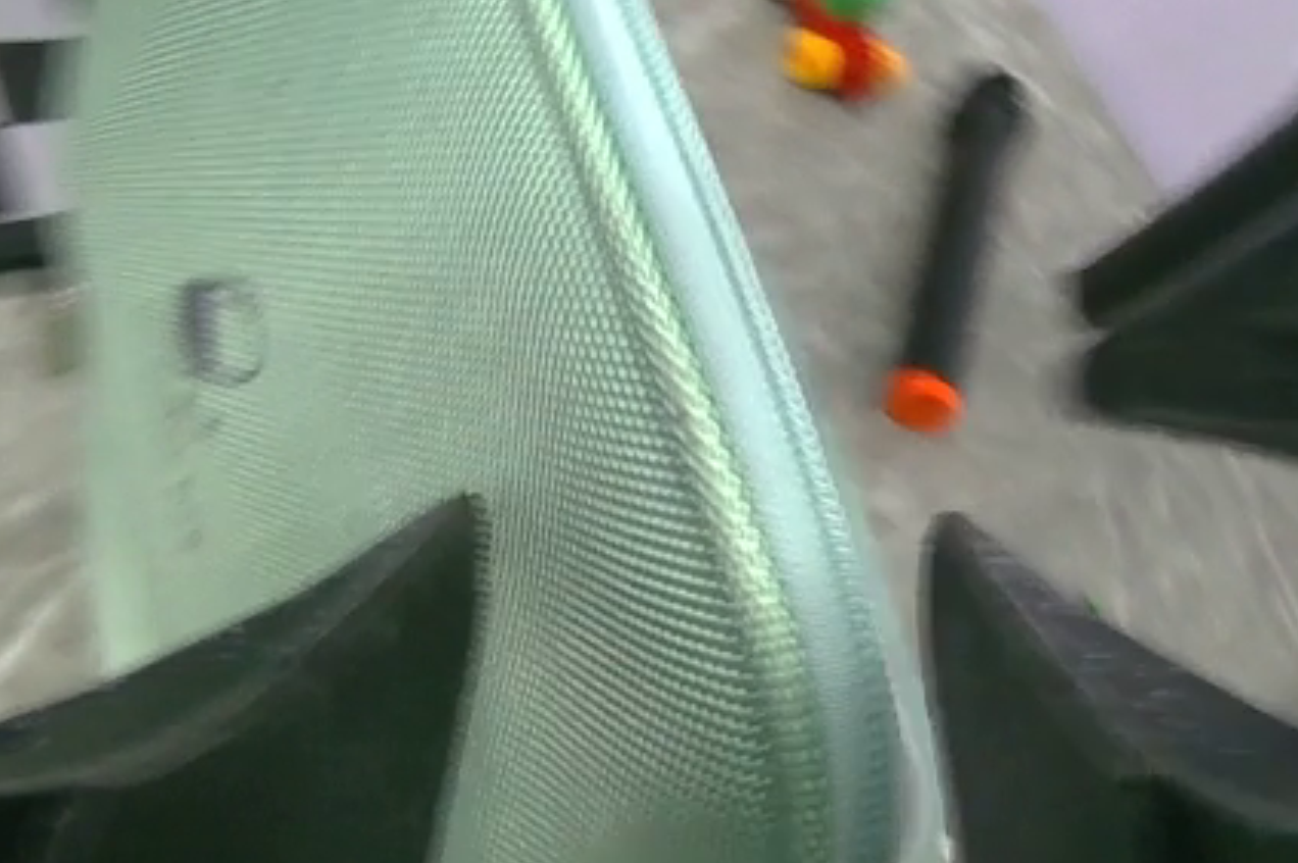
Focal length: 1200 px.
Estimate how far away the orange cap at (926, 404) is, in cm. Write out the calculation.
True size ≈ 3.4 cm
Edge pixels: (890, 386), (955, 418)
Size in pixels = √((955 - 890)² + (418 - 386)²) = 72 px
Distance = focal length · true size / size in pixels = 1200 · 3.4 / 72 = 56.7 cm
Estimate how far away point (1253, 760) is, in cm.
7.4
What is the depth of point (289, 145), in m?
0.175
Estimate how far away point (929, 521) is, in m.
0.551
